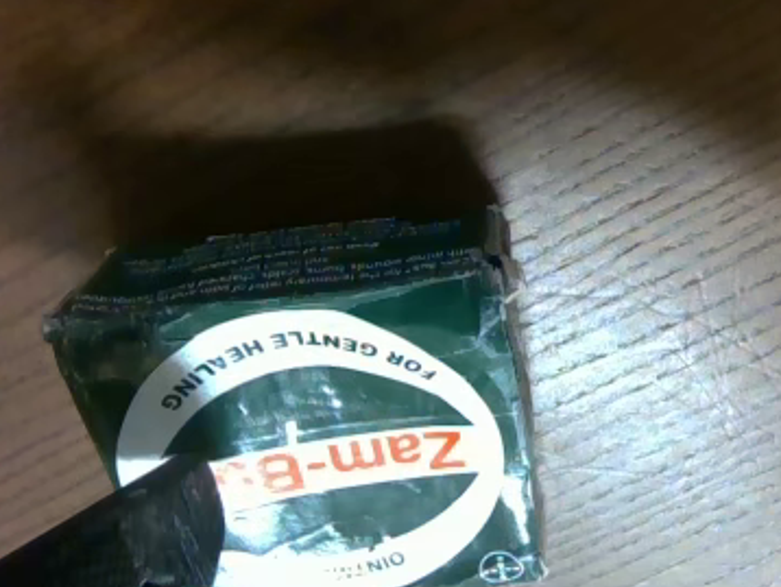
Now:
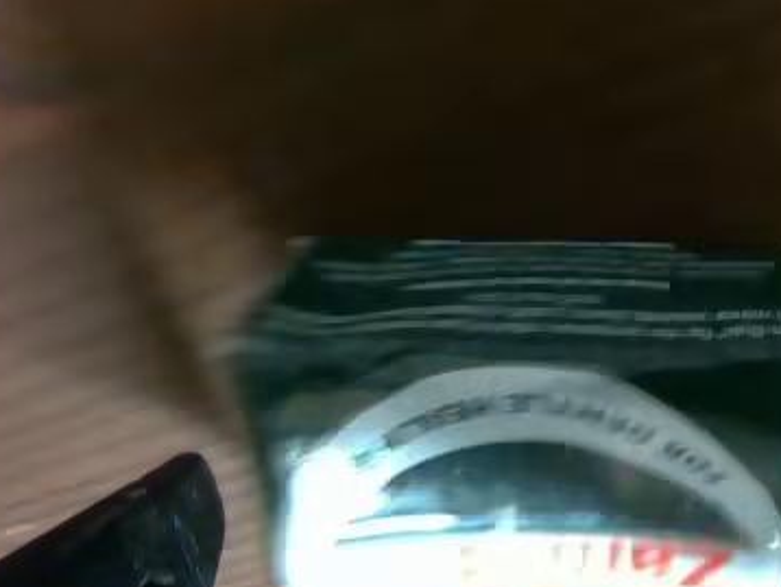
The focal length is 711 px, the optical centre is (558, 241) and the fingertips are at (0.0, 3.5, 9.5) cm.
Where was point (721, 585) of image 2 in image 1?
[461, 458]
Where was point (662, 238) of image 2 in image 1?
[386, 215]
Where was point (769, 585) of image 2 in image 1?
[493, 453]
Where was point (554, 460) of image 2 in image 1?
[313, 380]
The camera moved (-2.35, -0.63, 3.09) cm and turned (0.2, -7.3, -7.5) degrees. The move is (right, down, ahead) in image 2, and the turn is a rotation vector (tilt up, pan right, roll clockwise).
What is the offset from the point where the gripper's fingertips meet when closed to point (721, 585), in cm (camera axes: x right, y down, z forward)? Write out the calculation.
Same point in image 1: (461, 458)
Lens distortion: small
Without the rotation = (461, 458) rotated by (-0.2, 7.3, 7.5) degrees = (525, 450)
Shift in x = 525 - 721 = -196 px
Pixels from centre = 525 - 558 = -33 px
Depth = (focal length * move right - pixels from centre * move ahead) / shift = (711 * (-2.35) - (-33) * 3.09) / (-196) = (-1670.85 - (-101.97)) / (-196) = -1568.88 / (-196) = 8.0 cm
Right of the camera = (x - centre x) * depth / focal length = (721 - 558) * 8.0 / 711 = 1.8 cm
Down from the camera = (y - centre y) * depth / focal length = (585 - 241) * 8.0 / 711 = 3.9 cm
Offset = (right, down, depth) - fingertips = (1.8, 3.9, 8.0) - (0.0, 3.5, 9.5) = (1.8, 0.4, -1.5) cm
If I closed now, would that point be between the fingertips? yes
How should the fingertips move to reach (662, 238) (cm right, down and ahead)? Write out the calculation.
Same point in image 1: (386, 215)
Lens distortion: small
Without the rotation = (386, 215) rotated by (-0.2, 7.3, 7.5) degrees = (484, 202)
Shift in x = 484 - 662 = -178 px
Pixels from centre = 484 - 558 = -74 px
Depth = (focal length * move right - pixels from centre * move ahead) / shift = (711 * (-2.35) - (-74) * 3.09) / (-178) = (-1670.85 - (-228.66)) / (-178) = -1442.19 / (-178) = 8.1 cm
Right of the camera = (x - centre x) * depth / focal length = (662 - 558) * 8.1 / 711 = 1.2 cm
Down from the camera = (y - centre y) * depth / focal length = (238 - 241) * 8.1 / 711 = 0.0 cm
Offset = (right, down, depth) - fingertips = (1.2, 0.0, 8.1) - (0.0, 3.5, 9.5) = (1.2, -3.5, -1.4) cm
If I closed now, would that point be between the fingertips? no
